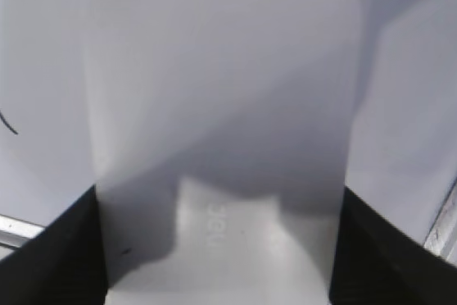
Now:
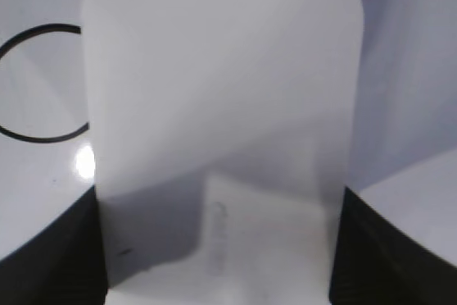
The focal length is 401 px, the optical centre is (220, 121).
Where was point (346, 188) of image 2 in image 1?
on the gripper
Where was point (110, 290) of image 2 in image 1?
on the gripper
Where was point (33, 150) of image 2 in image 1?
out of view
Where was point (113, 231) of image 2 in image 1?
on the gripper
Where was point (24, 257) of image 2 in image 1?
on the gripper
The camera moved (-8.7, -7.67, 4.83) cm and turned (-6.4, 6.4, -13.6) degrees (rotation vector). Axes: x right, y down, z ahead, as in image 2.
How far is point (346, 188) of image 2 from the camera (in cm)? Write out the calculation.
Same point in image 1: it moves with the camera, so can't triangulate
Estimated depth ≈ 11.0 cm
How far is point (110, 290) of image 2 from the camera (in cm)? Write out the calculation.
Same point in image 1: it moves with the camera, so can't triangulate
Estimated depth ≈ 11.0 cm
